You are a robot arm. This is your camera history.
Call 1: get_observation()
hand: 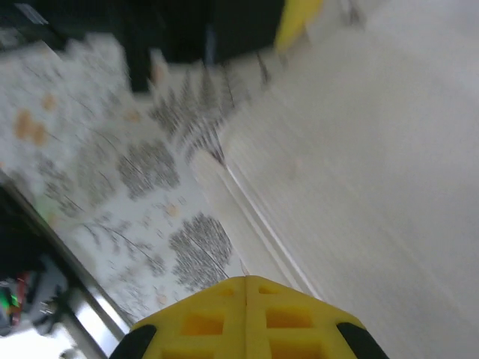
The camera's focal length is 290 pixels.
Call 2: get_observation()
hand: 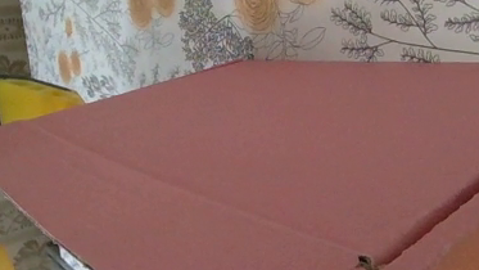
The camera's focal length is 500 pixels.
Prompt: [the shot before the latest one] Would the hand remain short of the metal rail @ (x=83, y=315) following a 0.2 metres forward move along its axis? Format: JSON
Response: {"estimate": false}

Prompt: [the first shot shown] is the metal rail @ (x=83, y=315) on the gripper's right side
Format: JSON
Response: {"estimate": false}

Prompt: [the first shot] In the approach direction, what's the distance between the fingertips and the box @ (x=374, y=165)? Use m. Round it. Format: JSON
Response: {"estimate_m": 0.09}

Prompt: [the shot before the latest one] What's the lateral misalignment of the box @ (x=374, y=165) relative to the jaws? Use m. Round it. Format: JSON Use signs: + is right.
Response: {"right_m": 0.08}

